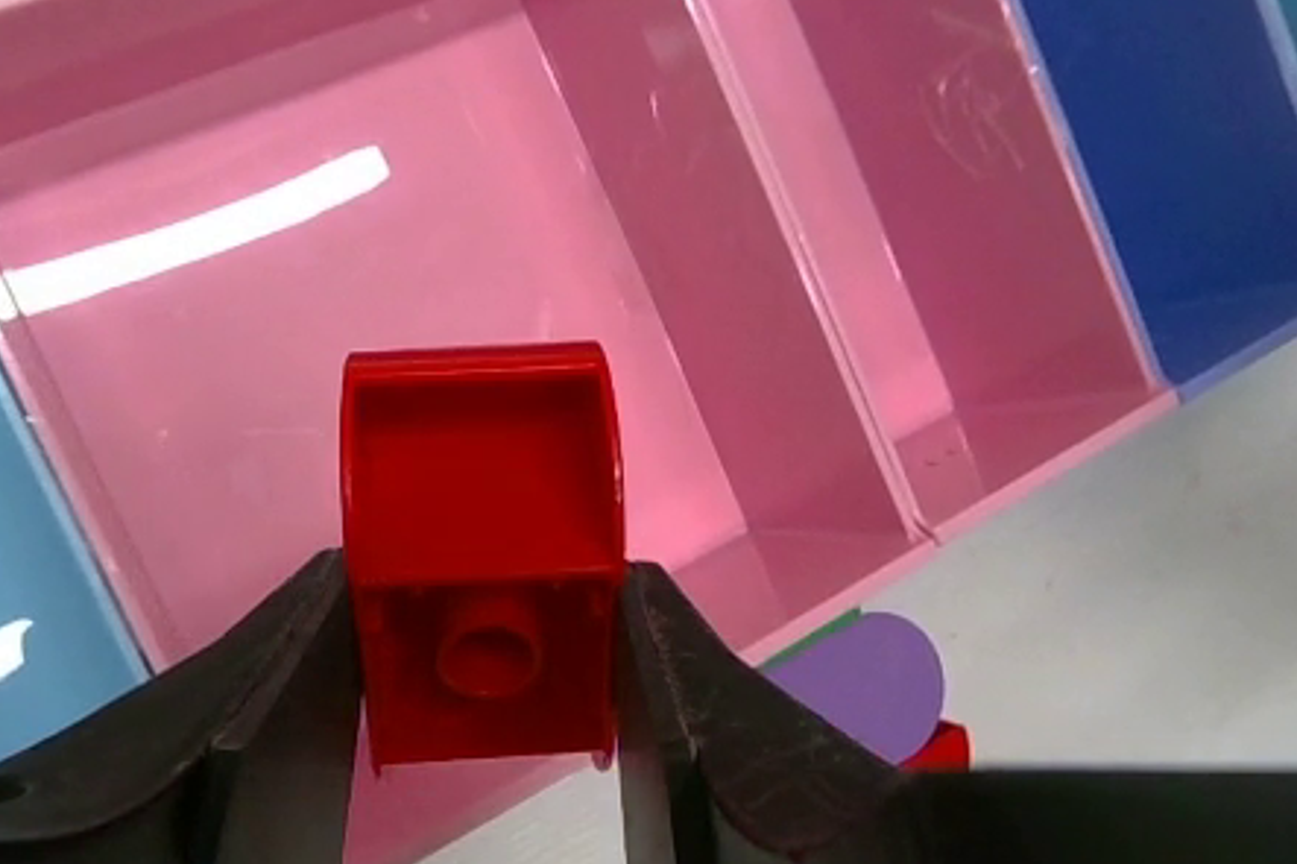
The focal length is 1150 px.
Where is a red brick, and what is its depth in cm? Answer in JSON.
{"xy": [481, 549], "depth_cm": 13.5}
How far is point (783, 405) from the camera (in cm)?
26.7
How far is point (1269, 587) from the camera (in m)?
0.37
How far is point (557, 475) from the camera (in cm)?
14.0
